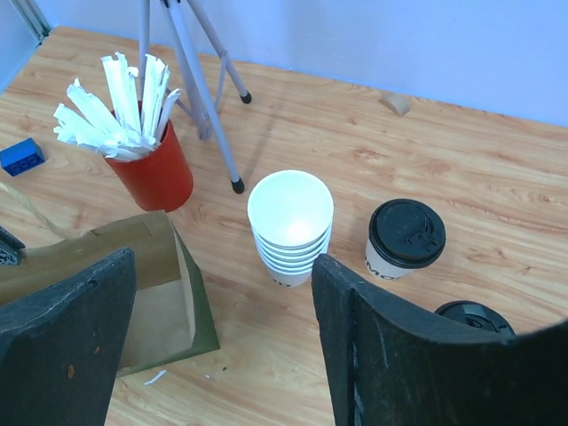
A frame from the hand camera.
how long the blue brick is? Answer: ~0.073 m
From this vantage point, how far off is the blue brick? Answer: ~0.672 m
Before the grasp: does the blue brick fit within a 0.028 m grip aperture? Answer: No
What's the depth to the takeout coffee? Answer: ~0.451 m
